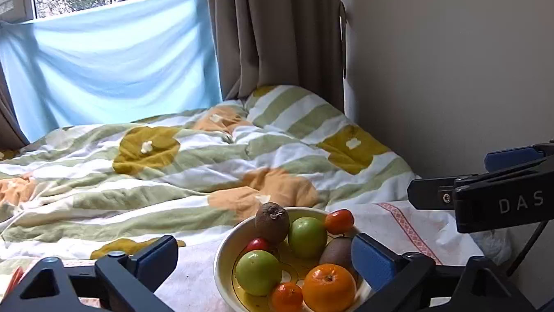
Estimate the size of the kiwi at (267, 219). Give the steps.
True size ≈ 4.8 cm
Edges: (257, 212), (287, 233)
Size in the image = √((287 − 257)² + (233 − 212)²) = 37 px
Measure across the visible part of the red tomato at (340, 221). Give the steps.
True size ≈ 3.9 cm
Edges: (325, 226), (353, 217)
Size in the image = √((353 − 325)² + (226 − 217)²) = 29 px
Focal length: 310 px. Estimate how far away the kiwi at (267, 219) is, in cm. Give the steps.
Distance from the camera = focal length × true size / size in the image = 310 × 4.8 / 37 = 40.2 cm
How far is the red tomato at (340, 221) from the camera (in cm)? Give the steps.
Distance from the camera = focal length × true size / size in the image = 310 × 3.9 / 29 = 41.7 cm
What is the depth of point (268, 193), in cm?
80.9
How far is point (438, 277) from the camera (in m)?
0.09
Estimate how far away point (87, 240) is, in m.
0.70
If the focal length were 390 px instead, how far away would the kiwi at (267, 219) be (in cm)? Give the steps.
Distance from the camera = focal length × true size / size in the image = 390 × 4.8 / 37 = 50.6 cm
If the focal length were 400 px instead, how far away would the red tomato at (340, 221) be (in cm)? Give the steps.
Distance from the camera = focal length × true size / size in the image = 400 × 3.9 / 29 = 53.8 cm
